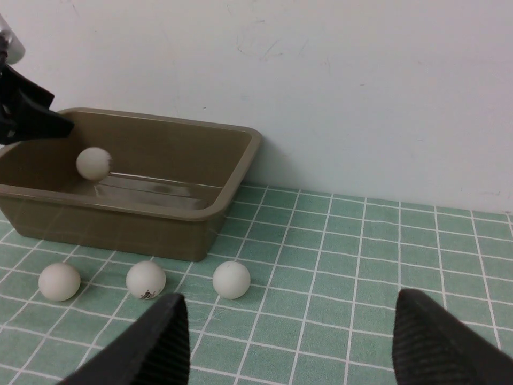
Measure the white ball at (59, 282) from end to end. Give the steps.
Actual size ≈ 4.0 cm
Edge pixels: (59, 262), (59, 301)
Size in pixels = 301 − 262 = 39 px
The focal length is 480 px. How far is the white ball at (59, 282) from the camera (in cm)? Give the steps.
Depth = focal length × actual size / size in pixels = 480 × 4.0 / 39 = 49.2 cm
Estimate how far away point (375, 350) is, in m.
0.472
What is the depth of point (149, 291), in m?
0.505
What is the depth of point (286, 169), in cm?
70.6
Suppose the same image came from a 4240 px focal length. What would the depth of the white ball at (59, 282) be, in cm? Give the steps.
Depth = focal length × actual size / size in pixels = 4240 × 4.0 / 39 = 434.9 cm
